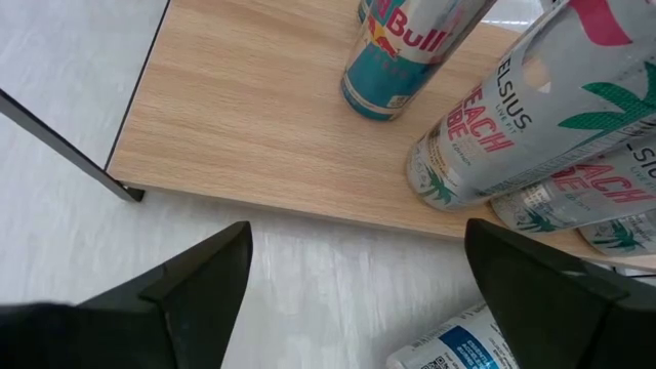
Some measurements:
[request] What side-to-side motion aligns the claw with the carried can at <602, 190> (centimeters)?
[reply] Right by 12.3cm.
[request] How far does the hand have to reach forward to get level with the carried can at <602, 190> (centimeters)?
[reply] 5.2cm.
